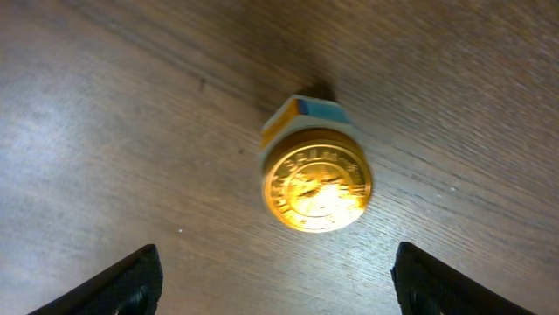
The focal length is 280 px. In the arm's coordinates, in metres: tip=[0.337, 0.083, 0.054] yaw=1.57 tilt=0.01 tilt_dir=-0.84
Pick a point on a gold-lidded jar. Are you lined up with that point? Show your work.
Gold-lidded jar: at (317, 178)
Going straight down, the gripper lands at: (280, 167)
Error right in the picture ≈ 0.012 m
Error up in the picture ≈ 0.026 m (measured in the arm's xy plane; from this camera angle, the point appears below the landing spot)
Picture right, in the arm's axes = (cos(yaw), sin(yaw)) = (cos(1.57), sin(1.57)) = (0.001, 1.000)
Picture up, in the arm's axes = (-sin(yaw), cos(yaw)) = (-1.000, 0.001)
Move = error right × picture right + error up × picture up = 0.012 × (0.001, 1.000) + 0.026 × (-1.000, 0.001) = (-0.026, 0.012) m
Goal = tip + move = (0.337, 0.083) + (-0.026, 0.012) = (0.311, 0.095) m
Length of the move = √((-0.026)² + 0.012²) = 0.029 m
Lined up (within 0.02 m)? 0.029 ≥ 0.02, so no
